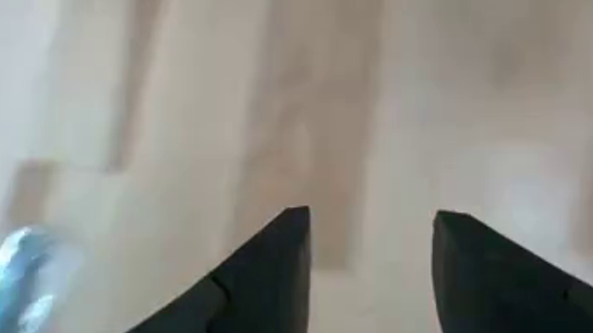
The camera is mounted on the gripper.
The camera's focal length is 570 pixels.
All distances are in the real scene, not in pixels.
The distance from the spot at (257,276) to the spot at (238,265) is 0.4 centimetres.
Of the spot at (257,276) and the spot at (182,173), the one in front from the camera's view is the spot at (257,276).
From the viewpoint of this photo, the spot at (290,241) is 8.9 centimetres away.
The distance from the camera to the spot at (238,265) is 7.9 centimetres.
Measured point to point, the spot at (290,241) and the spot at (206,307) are 2.4 centimetres apart.
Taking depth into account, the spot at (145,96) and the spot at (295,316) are 15.9 centimetres apart.
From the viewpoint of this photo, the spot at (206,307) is 6.8 centimetres away.
